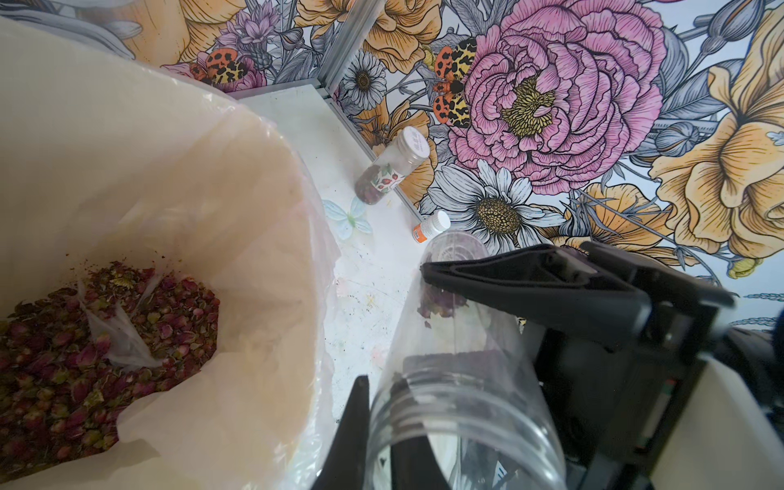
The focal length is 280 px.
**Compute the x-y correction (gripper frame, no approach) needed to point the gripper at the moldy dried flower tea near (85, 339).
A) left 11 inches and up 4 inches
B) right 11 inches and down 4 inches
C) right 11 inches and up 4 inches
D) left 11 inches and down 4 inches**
D) left 11 inches and down 4 inches

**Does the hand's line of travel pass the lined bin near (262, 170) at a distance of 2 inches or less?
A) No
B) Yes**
A) No

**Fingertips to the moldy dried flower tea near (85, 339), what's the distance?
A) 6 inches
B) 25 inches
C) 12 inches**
C) 12 inches

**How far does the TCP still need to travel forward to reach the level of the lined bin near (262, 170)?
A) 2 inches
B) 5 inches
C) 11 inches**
B) 5 inches

